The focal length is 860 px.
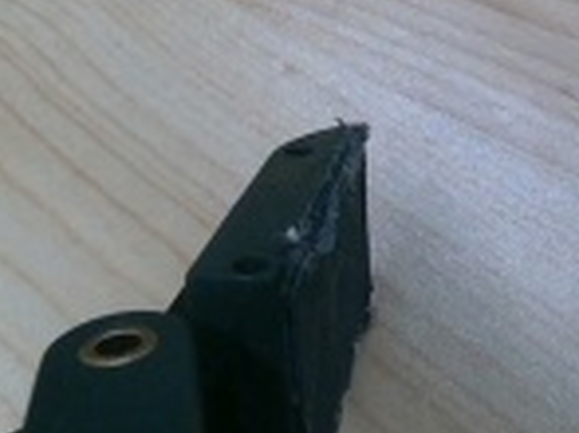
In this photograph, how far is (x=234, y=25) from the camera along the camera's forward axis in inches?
5.23

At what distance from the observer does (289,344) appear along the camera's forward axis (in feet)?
0.234

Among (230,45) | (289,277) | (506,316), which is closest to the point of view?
(289,277)

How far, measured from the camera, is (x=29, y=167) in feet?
0.422

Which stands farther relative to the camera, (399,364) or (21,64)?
(21,64)

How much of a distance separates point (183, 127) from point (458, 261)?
0.144ft

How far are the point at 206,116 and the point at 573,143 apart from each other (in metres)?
0.052

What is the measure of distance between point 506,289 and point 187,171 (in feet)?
0.153

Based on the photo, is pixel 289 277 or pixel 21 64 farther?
pixel 21 64

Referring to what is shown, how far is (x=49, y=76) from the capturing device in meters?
0.135

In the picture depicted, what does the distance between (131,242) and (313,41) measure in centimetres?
3.8

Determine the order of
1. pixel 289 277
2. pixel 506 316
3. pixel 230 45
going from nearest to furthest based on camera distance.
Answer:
1. pixel 289 277
2. pixel 506 316
3. pixel 230 45

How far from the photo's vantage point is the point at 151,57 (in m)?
0.133

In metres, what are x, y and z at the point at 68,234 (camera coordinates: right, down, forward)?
(-0.028, 0.002, 0.122)

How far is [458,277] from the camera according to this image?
10.8 centimetres

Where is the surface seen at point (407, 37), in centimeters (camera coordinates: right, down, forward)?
(1.7, -2.7, 12.6)

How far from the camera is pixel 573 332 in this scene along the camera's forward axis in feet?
0.334

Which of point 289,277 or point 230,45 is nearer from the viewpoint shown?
point 289,277

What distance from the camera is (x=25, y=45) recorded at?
0.455 ft

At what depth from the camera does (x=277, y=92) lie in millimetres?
126

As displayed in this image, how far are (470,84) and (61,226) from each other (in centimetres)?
5.8

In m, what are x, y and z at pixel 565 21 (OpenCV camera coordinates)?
(0.041, -0.029, 0.121)
